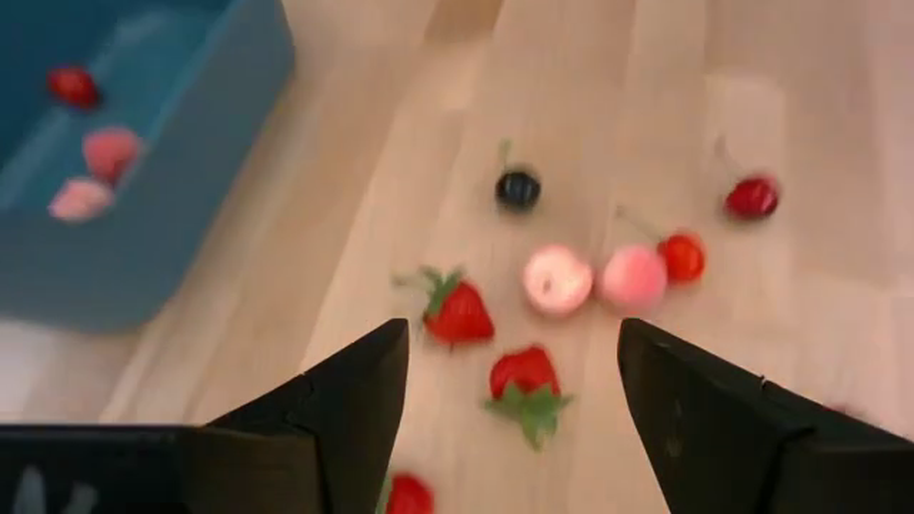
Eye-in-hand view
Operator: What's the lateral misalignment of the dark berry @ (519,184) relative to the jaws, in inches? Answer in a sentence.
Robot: Taken left-right from the claw, the dark berry @ (519,184) is located 0.8 in right.
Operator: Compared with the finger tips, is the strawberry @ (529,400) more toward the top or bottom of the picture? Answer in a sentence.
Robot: The strawberry @ (529,400) is nearer the bottom of the picture than the finger tips.
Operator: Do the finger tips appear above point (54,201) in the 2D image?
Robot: No.
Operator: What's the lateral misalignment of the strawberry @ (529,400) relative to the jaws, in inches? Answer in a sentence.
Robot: Taken left-right from the claw, the strawberry @ (529,400) is located 0.7 in right.
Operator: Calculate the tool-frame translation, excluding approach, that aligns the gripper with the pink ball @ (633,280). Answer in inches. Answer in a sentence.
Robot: In gripper coordinates, pointing the fingers straight at the pink ball @ (633,280) calls for a shift of 2.7 in right and 1.0 in down.
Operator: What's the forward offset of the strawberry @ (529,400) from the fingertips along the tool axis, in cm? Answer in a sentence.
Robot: Along the tool axis, the strawberry @ (529,400) sits beyond the tool tip by 6.7 cm.
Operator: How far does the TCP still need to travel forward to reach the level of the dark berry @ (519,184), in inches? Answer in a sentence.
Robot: The approach depth from the fingertips to the dark berry @ (519,184) is about 5.9 in.
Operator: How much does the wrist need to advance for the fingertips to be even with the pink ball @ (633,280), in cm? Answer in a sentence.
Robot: The remaining forward travel before the fingers are even with the pink ball @ (633,280) is 10.1 cm.
